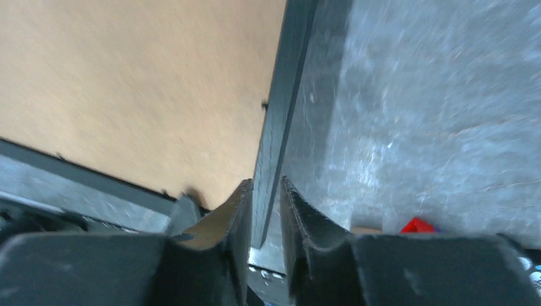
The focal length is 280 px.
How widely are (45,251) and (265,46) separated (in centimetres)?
21.9

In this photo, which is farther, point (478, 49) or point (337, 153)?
point (337, 153)

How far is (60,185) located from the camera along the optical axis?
1.298ft

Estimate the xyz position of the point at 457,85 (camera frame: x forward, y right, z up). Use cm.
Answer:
(20.9, 14.4, 5.3)

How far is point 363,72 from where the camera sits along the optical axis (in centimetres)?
22.4

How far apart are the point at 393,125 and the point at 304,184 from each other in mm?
101

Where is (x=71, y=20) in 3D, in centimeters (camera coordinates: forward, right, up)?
(27.4, -19.9, 13.5)

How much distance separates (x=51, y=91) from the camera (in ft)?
1.044

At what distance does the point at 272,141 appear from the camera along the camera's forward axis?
0.237m

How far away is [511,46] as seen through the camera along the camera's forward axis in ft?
0.627

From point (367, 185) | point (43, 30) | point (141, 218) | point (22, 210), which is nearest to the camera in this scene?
point (367, 185)

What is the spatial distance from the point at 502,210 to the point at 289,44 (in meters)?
0.232

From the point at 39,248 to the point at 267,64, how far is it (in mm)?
218

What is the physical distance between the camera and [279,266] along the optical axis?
34.2 centimetres

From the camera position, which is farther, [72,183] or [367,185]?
[72,183]

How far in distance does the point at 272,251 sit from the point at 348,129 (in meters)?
0.178

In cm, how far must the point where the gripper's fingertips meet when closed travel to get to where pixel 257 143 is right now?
12.0

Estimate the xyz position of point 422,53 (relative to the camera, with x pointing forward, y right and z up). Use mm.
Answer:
(207, 116, 76)

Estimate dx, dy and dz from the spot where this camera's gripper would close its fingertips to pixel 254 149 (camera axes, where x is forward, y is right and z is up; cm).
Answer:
(12.1, -1.2, 2.1)

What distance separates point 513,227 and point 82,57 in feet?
1.466

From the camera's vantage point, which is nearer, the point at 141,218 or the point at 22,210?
the point at 141,218

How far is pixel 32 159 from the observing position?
0.383 metres

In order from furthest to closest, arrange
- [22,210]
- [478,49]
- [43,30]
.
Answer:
[22,210], [43,30], [478,49]

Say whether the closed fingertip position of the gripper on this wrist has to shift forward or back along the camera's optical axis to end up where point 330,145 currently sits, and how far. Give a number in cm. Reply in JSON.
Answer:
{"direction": "forward", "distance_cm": 10.8}

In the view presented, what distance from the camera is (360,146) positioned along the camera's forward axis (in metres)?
0.251

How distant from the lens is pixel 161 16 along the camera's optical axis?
24.1 centimetres

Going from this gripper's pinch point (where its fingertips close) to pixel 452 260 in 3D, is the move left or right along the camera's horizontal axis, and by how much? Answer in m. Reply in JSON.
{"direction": "right", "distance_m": 0.023}
